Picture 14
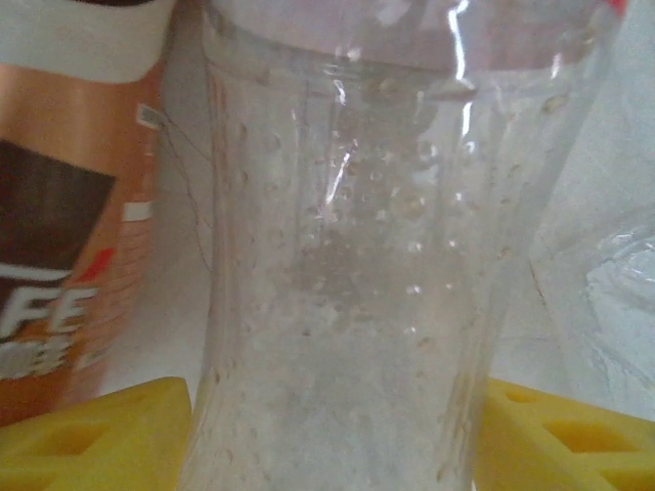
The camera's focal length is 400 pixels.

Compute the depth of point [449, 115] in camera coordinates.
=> Point [449, 115] sits about 9.8 cm away.
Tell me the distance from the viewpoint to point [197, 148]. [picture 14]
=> About 10.1 cm.
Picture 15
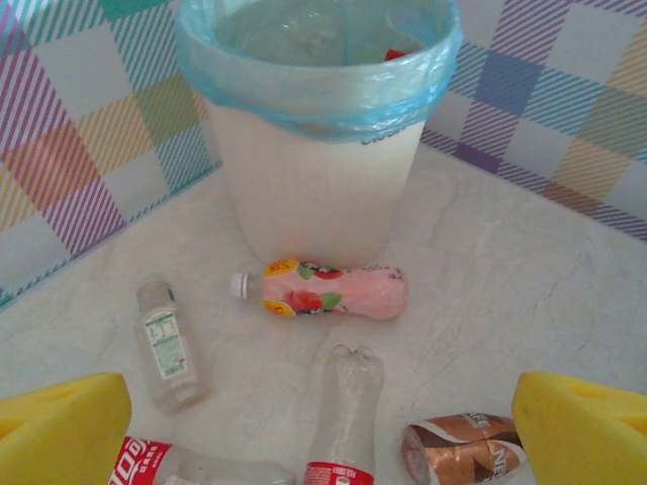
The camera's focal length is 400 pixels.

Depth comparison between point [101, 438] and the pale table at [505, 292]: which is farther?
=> It's the pale table at [505, 292].
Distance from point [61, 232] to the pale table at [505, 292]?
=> About 60.5 cm apart.
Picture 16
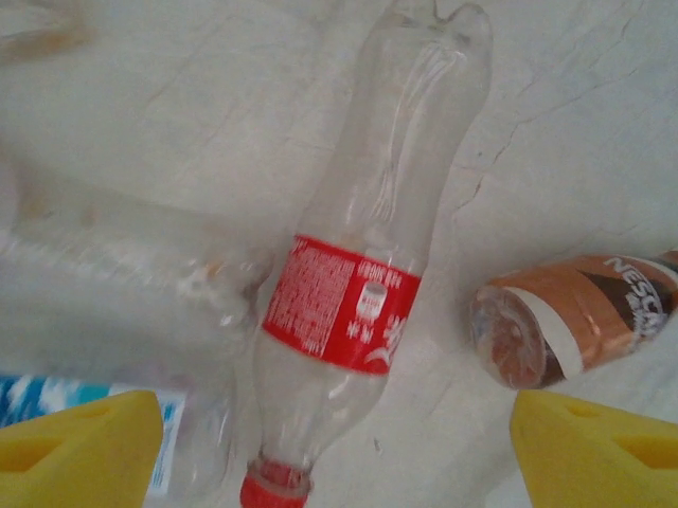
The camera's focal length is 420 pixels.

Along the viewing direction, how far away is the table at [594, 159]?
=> Maybe 25.4 cm.
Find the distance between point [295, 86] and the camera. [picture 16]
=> Depth: 21.4 cm.
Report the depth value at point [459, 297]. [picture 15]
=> 51.7 cm.
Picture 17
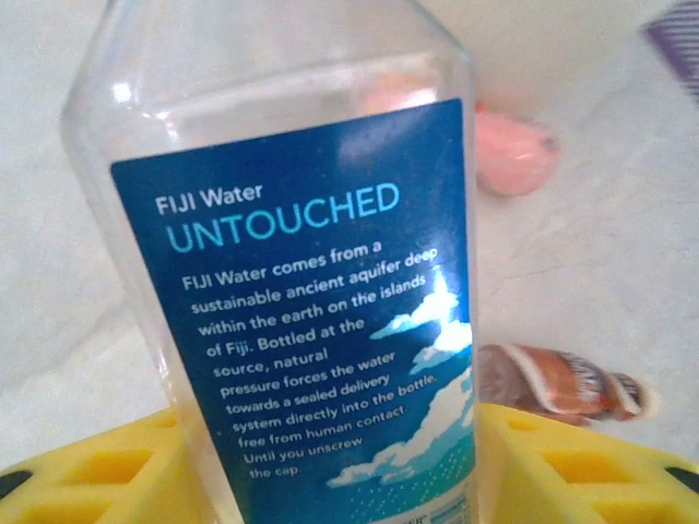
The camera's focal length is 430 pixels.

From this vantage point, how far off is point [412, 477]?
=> Roughly 6.6 cm from the viewpoint.
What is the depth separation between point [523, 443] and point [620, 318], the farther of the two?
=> That's about 32.4 cm.
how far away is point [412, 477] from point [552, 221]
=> The distance is about 39.8 cm.
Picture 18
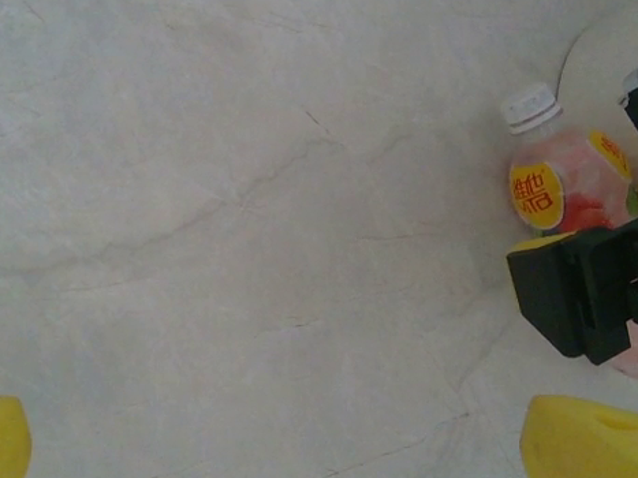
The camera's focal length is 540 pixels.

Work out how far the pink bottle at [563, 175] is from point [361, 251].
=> Roughly 12.8 cm in a straight line.
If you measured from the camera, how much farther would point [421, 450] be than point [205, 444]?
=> I'd say 6.2 cm.
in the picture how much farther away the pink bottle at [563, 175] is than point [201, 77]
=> By about 5.4 cm.
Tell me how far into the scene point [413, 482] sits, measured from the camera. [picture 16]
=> It's 24.2 cm away.
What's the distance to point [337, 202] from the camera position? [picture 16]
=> 17.8 cm or so.
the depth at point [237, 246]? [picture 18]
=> Somewhere near 27.3 cm.
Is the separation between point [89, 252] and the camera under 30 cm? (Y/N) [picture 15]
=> N
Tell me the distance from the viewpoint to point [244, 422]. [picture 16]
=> About 21.9 cm.
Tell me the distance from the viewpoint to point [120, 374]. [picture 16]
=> 16.2 cm or so.
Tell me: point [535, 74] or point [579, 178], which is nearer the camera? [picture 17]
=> Point [535, 74] is nearer the lens.
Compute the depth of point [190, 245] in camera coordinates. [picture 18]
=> Somewhere near 26.1 cm.
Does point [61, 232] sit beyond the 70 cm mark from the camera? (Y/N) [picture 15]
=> N
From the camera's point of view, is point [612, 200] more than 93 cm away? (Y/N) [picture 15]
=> N
